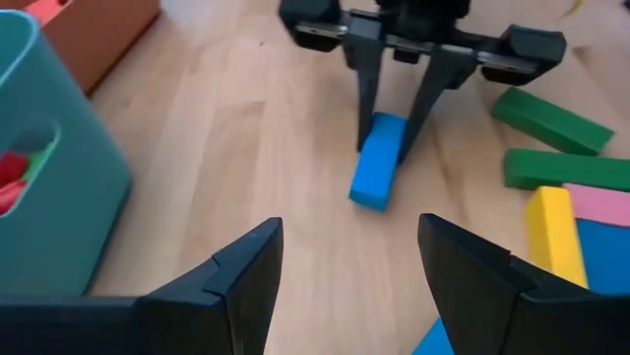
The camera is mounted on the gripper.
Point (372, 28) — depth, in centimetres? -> 20.8 cm
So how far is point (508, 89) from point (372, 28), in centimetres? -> 12.4 cm
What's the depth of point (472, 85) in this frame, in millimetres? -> 275 mm
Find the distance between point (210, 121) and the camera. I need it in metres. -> 0.289 m
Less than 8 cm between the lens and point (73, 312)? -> Yep
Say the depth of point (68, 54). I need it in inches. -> 11.8 in
